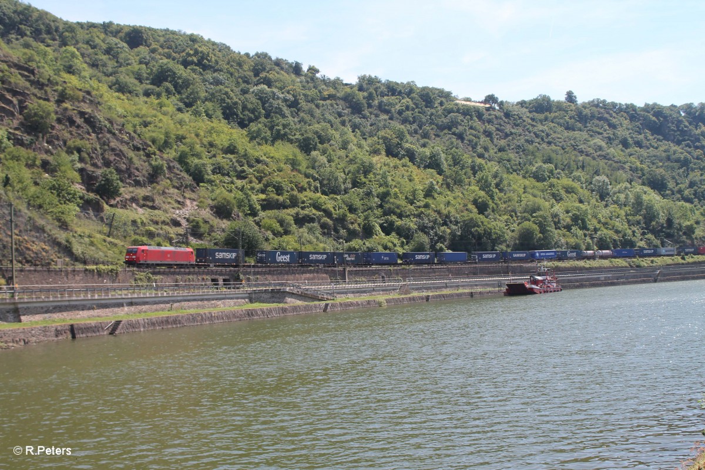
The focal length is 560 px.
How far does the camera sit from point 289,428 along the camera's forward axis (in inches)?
856

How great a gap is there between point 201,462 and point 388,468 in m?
6.20

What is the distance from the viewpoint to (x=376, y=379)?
96.0ft

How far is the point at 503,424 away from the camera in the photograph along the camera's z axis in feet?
70.1

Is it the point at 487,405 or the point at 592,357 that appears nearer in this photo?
the point at 487,405

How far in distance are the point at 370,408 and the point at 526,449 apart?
7.42 m

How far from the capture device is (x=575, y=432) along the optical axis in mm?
19969

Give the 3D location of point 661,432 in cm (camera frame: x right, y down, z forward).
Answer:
(1076, 687, 1942)

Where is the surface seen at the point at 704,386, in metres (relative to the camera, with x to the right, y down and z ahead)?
(15.80, 6.79, 25.00)

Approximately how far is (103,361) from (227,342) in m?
10.1

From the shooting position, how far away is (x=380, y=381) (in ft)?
94.7

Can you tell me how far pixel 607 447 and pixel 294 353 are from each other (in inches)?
886

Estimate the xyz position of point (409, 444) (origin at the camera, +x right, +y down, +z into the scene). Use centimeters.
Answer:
(200, 740, 1969)

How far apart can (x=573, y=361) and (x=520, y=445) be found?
14911mm

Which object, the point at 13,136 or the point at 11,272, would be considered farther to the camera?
the point at 13,136

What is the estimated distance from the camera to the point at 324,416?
75.8 ft

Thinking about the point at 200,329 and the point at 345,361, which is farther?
the point at 200,329

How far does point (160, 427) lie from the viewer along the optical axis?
22094mm

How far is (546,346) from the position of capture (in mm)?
37375

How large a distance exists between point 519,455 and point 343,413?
7.87 m

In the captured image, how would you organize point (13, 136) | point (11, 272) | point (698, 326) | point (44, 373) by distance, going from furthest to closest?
point (13, 136) > point (11, 272) > point (698, 326) > point (44, 373)

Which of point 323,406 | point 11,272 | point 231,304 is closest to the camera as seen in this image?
point 323,406

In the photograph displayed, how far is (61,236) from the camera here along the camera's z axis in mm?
63219
